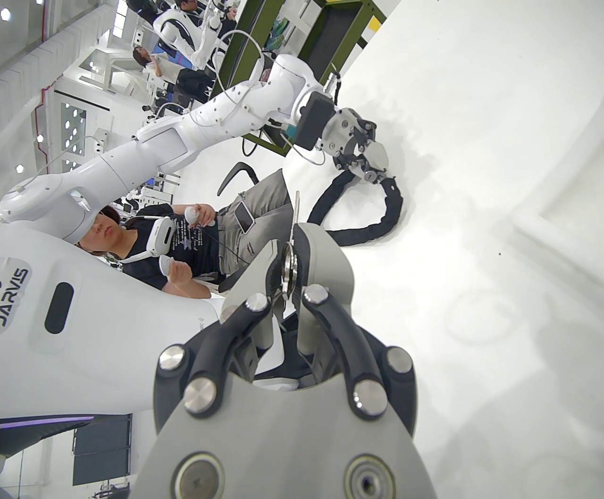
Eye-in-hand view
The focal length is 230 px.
[request] what is distance of the spot at [443, 212] to the camera
Report lengths in centimetres.
[reply] 32.2 cm.
[request] Seen from the camera, which is farther off, the spot at [138, 318] or the spot at [71, 442]?
[reply] The spot at [71, 442].
[request] Need to know the nearer one: the spot at [49, 346] or the spot at [71, 434].
[reply] The spot at [49, 346].
[request] Checking: how far is the spot at [468, 244] from my camera right now (centimetres)?
[reply] 29.0 cm.
